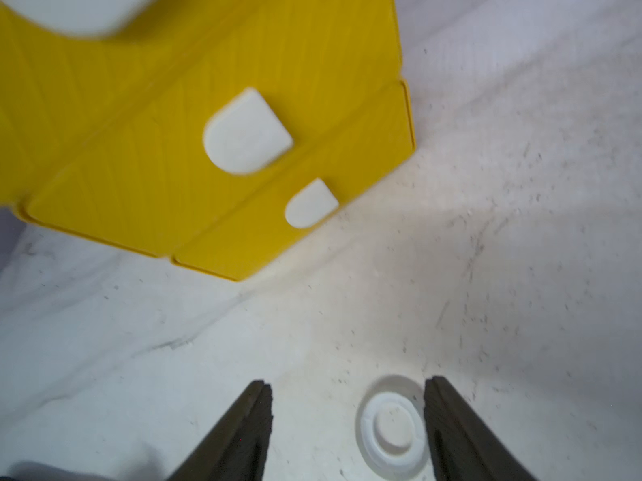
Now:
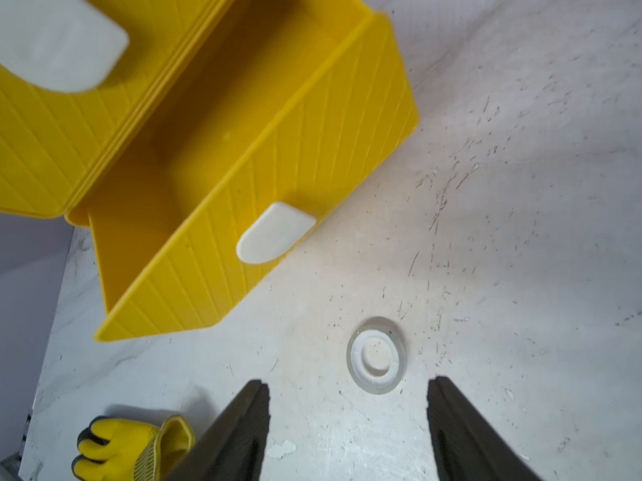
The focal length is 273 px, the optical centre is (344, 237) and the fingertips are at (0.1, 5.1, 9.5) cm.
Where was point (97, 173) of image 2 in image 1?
[73, 149]
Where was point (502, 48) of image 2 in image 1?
[541, 98]
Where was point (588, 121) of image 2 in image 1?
[639, 179]
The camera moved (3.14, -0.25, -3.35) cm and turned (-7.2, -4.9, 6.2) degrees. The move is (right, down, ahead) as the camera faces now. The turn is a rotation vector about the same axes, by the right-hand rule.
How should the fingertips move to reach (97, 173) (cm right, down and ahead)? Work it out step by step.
In image 1: (73, 149)
Lens distortion: small
With the camera's turn undone = (73, 149) rotated by (7.2, 4.9, -6.2) degrees = (97, 146)
Disparity in y = 146 - 173 = -27 px
Pixels from centre = 146 - 237 = -91 px
Depth = (focal length × move down - pixels from centre × move ahead) / disparity = (273 × (-0.25) - (-91) × (-3.35)) / (-27) = (-68.25 - 304.85) / (-27) = -373.1 / (-27) = 13.8 cm
Right of the camera ≈ -12.5 cm
Down from the camera ≈ -3.0 cm
Offset = (right, down, depth) - fingertips = (-12.5, -3.0, 13.8) - (0.1, 5.1, 9.5) = (-12.6, -8.1, 4.3) cm
Between the fingers? no
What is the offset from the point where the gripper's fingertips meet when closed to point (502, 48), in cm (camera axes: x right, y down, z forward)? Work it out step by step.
In image 1: (541, 98)
Lens distortion: small
With the camera's turn undone = (541, 98) rotated by (7.2, 4.9, -6.2) degrees = (577, 13)
Disparity in x = 577 - 502 = 75 px
Pixels from centre = 577 - 344 = 233 px
Depth = (focal length × move right - pixels from centre × move ahead) / disparity = (273 × 3.14 - 233 × (-3.35)) / 75 = (857.22 - (-780.55)) / 75 = 1637.77 / 75 = 21.8 cm
Right of the camera ≈ 12.6 cm
Down from the camera ≈ -14.0 cm
Offset = (right, down, depth) - fingertips = (12.6, -14.0, 21.8) - (0.1, 5.1, 9.5) = (12.5, -19.1, 12.3) cm
Between the fingers? no
